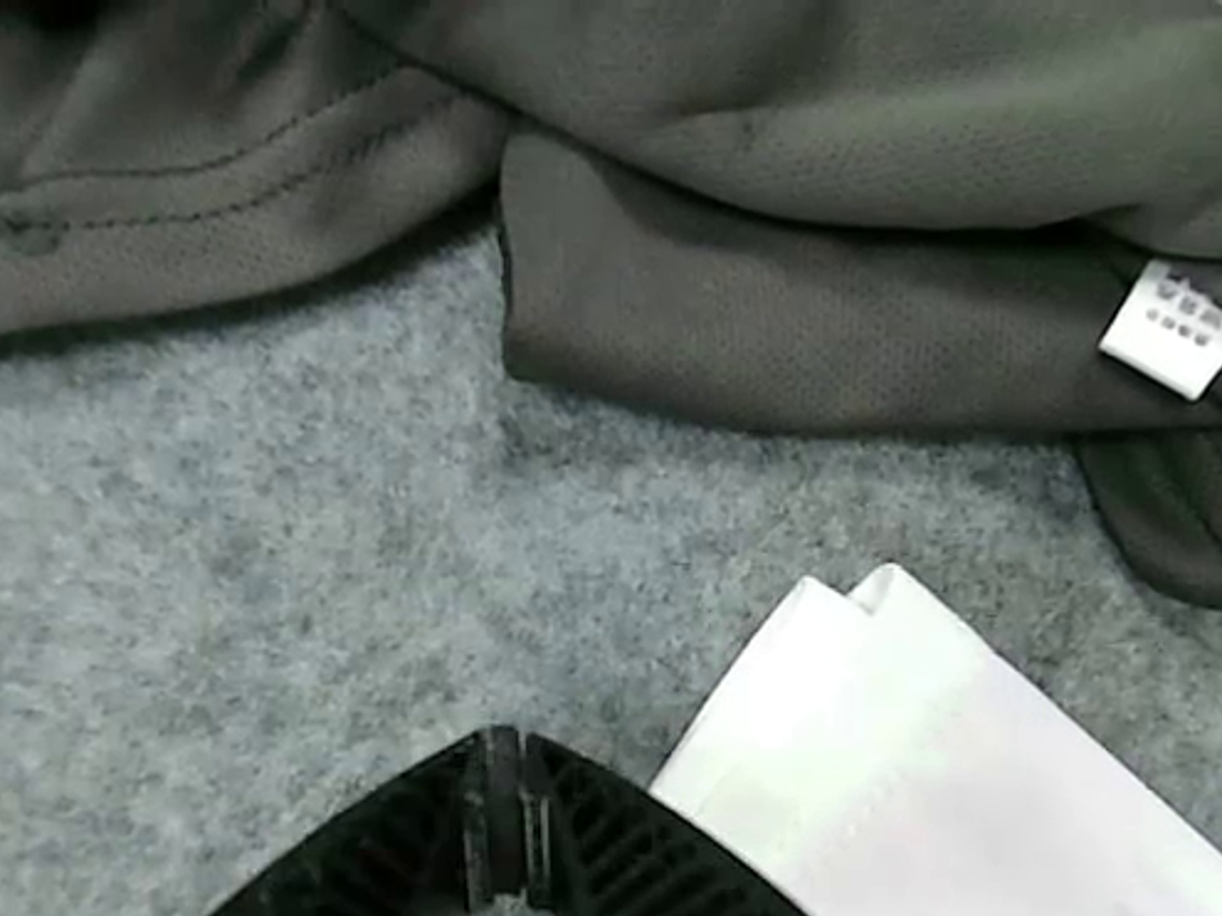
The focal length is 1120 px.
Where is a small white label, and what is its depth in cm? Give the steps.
Pixel: (1173, 329)
Endpoints: (1150, 376), (1201, 292)
Apparent size = √((1201 - 1150)² + (376 - 292)²) = 98 px
Physical size ≈ 1.2 cm
Depth = focal length × physical size / apparent size = 1120 × 1.2 / 98 = 13.7 cm
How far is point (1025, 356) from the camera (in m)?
0.15
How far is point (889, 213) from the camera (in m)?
0.14
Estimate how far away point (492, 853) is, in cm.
12.1
